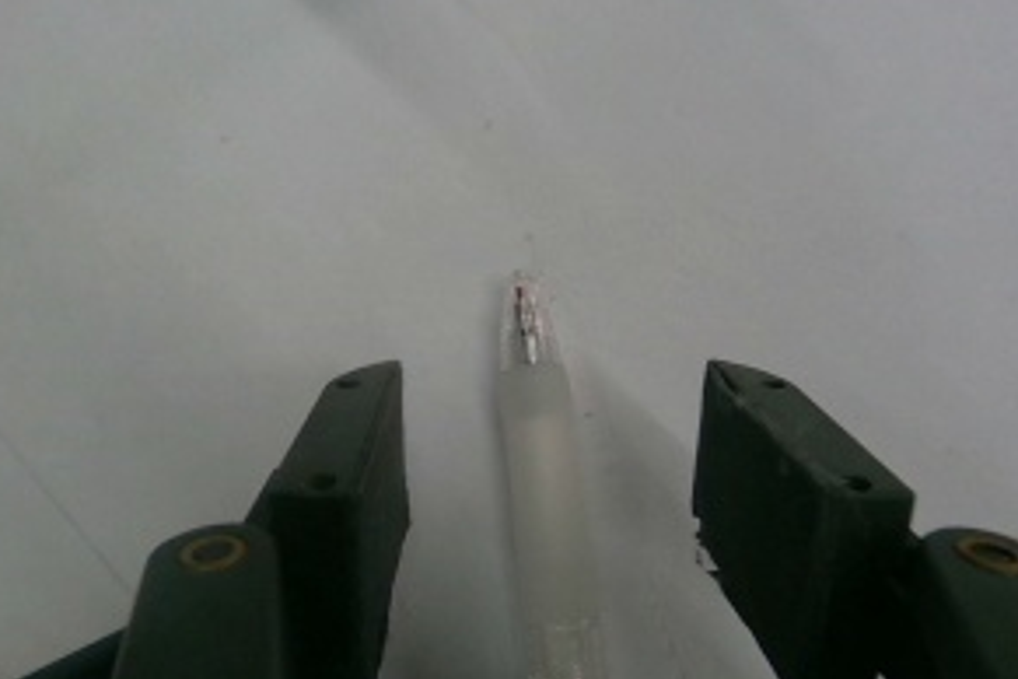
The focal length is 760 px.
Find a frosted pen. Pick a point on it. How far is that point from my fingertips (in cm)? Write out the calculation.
Where the fingertips would meet: pixel (545, 424), depth ~ 11.2 cm
Frosted pen: pixel (554, 603), depth ~ 11.6 cm
Ahead = object depth - fingertip depth = 11.6 - 11.2 = 0.4 cm
Right of the fingertips ~ 0.2 cm
Down from the fingertips ~ 2.8 cm
Total distance = sqrt(ahead**2 + right**2 + down**2) = sqrt(0.4**2 + 0.2**2 + 2.8**2) = 2.8 cm
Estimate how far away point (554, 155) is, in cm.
13.5
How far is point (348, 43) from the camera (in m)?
0.137
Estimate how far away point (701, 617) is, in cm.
12.3
